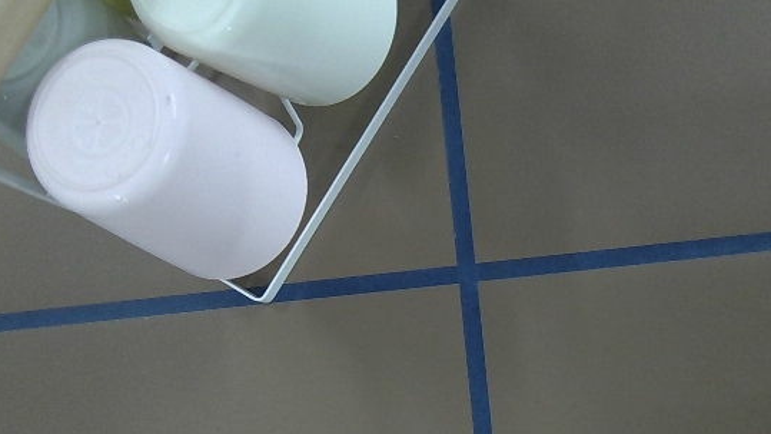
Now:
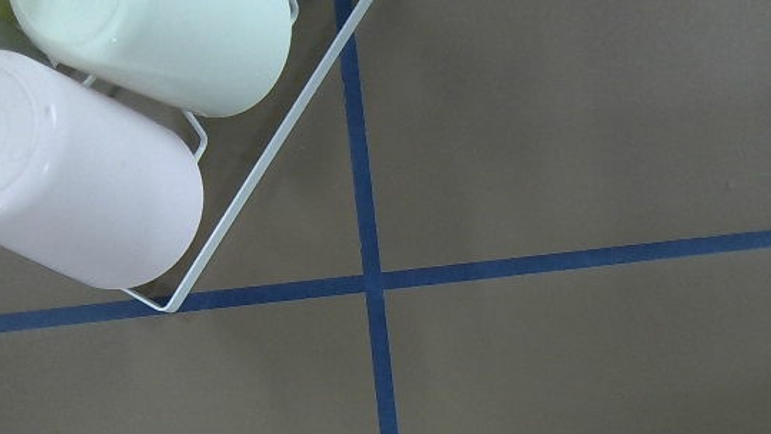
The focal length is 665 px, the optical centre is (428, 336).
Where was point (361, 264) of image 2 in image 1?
[455, 254]
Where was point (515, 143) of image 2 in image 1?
[617, 128]
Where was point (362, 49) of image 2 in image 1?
[458, 35]
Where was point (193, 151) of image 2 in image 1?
[294, 140]
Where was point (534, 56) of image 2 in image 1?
[638, 36]
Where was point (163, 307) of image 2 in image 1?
[259, 297]
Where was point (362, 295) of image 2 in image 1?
[456, 287]
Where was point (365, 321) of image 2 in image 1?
[459, 313]
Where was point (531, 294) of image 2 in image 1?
[632, 286]
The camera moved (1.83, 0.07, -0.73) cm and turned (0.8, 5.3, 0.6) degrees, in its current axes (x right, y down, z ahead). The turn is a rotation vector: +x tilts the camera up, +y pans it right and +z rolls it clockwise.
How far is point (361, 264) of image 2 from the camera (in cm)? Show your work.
Match in image 1: (455, 254)
Lens distortion: small
Corrected for the turn = (455, 254) rotated by (-0.8, -5.3, -0.6) degrees = (393, 263)
Shift in x = 393 - 361 = 32 px
Pixels from centre = 393 - 428 = -35 px
Depth = (focal length * move right - pixels from centre * move ahead) / shift = (665 * 1.83 - (-35) * (-0.73)) / 32 = (1216.95 - 25.55) / 32 = 1191.4 / 32 = 37.2 cm
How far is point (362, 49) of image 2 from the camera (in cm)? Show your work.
Match in image 1: (458, 35)
Lens distortion: small
Corrected for the turn = (458, 35) rotated by (-0.8, -5.3, -0.6) degrees = (393, 46)
Shift in x = 393 - 362 = 31 px
Pixels from centre = 393 - 428 = -35 px
Depth = (focal length * move right - pixels from centre * move ahead) / shift = (665 * 1.83 - (-35) * (-0.73)) / 31 = (1216.95 - 25.55) / 31 = 1191.4 / 31 = 38.4 cm
